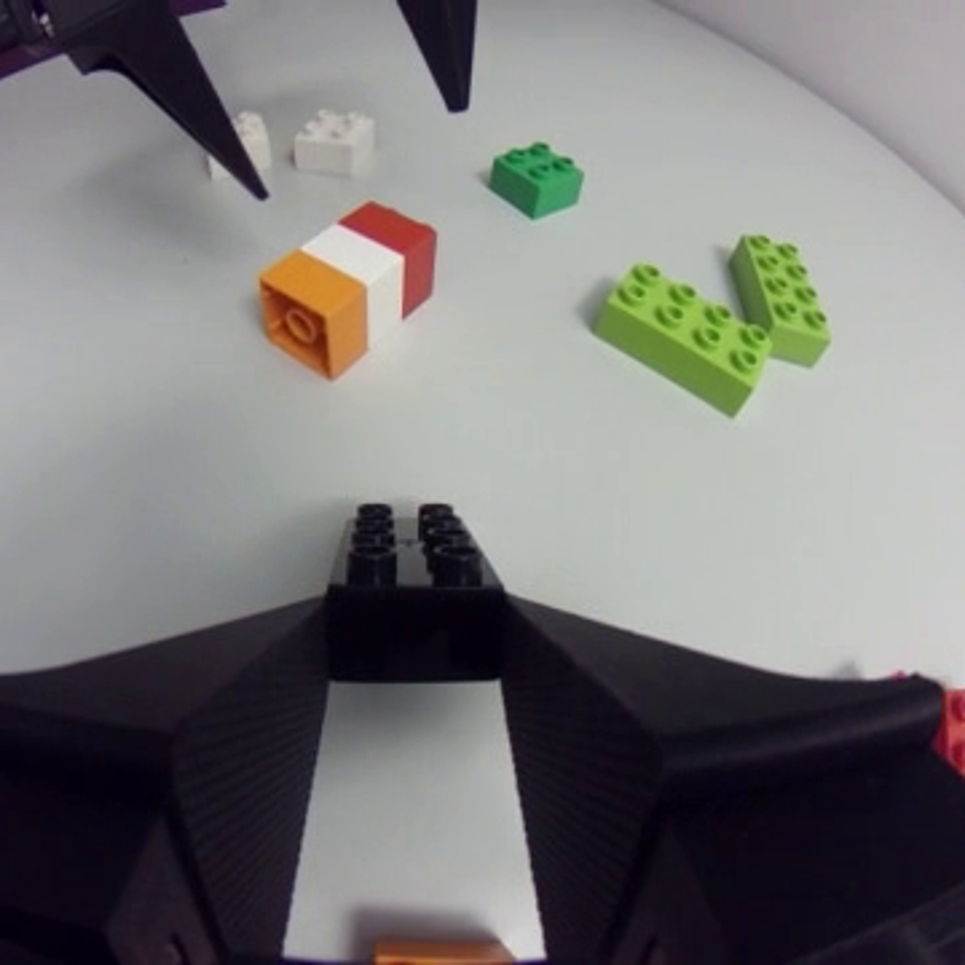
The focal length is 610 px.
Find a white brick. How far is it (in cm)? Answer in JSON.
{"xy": [344, 250], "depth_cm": 19.7}
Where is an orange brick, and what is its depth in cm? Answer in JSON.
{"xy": [306, 293], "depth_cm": 18.4}
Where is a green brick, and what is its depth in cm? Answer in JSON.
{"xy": [682, 333], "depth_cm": 20.3}
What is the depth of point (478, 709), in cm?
14.9
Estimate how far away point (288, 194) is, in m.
0.27
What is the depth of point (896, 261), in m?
0.29
